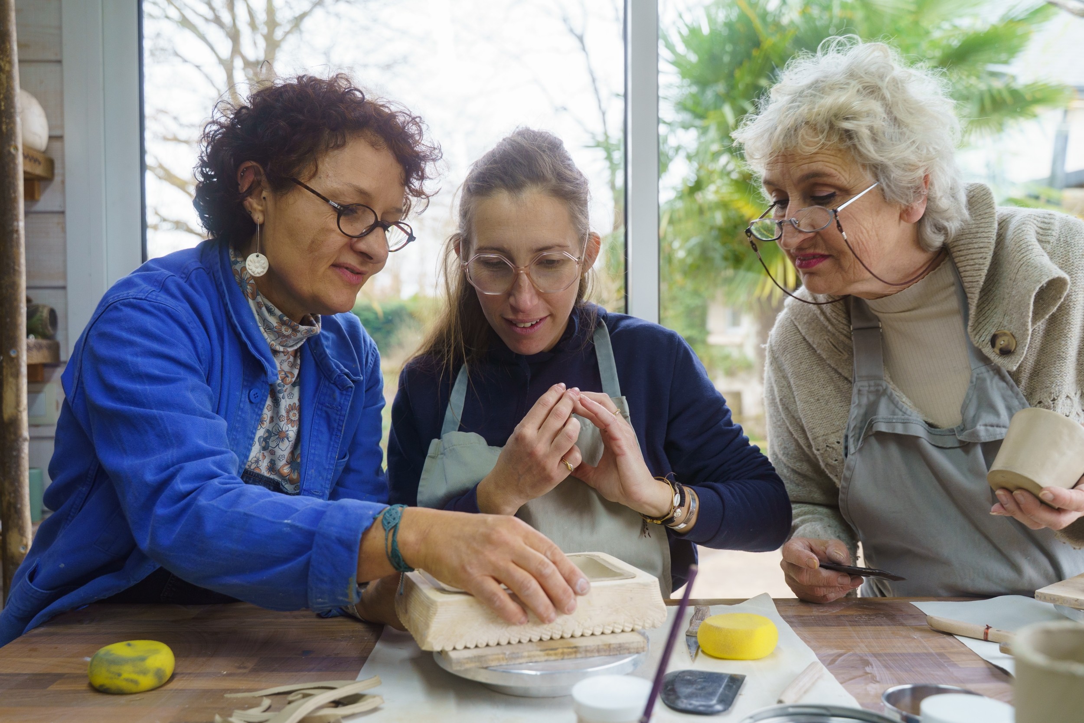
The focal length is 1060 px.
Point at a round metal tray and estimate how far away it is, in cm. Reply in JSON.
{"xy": [547, 674], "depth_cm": 88.3}
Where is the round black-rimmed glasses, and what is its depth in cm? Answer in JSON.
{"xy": [364, 221], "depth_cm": 119.6}
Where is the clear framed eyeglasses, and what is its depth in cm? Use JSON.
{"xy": [537, 271], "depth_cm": 124.7}
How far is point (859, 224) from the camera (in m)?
1.26
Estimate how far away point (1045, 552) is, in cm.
121.9
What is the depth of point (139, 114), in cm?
167.6
